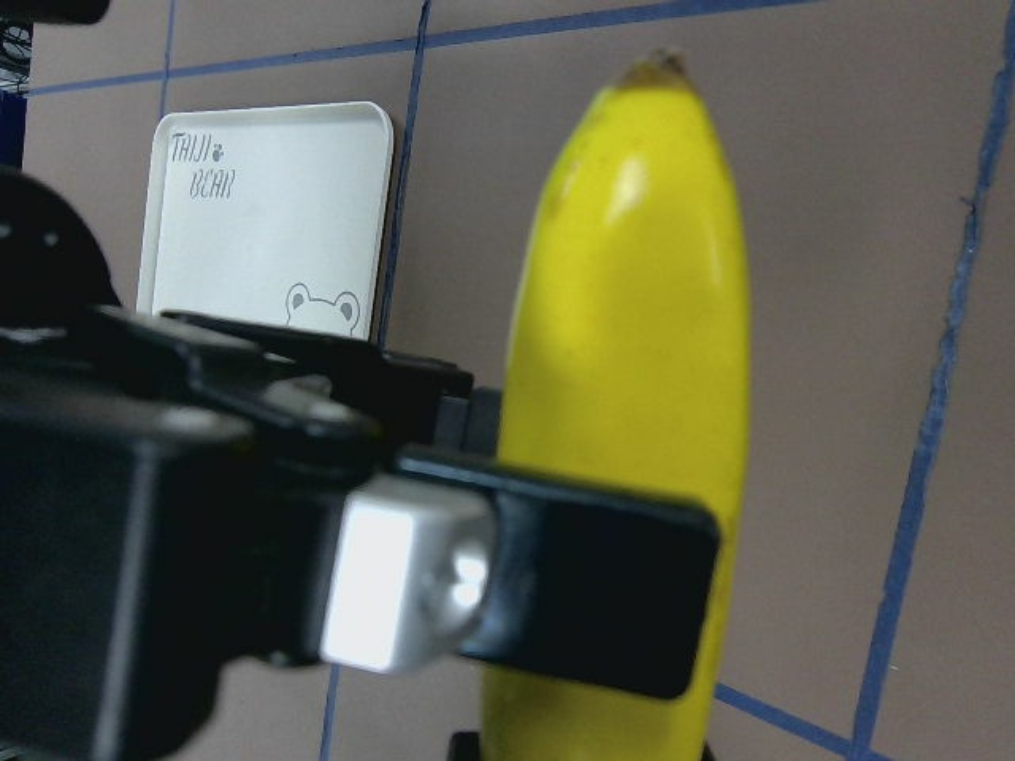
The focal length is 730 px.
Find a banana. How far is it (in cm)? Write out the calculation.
Location: (625, 387)
Edge pixels: (504, 402), (747, 417)
Span in pixels = sqrt((747 - 504)**2 + (417 - 402)**2) = 243 px
True span ~ 3.7 cm
Depth = focal length * true span / span in pixels = 730 * 3.7 / 243 = 11.1 cm
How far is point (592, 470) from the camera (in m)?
0.107
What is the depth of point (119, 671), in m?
0.074
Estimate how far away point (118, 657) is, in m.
0.074
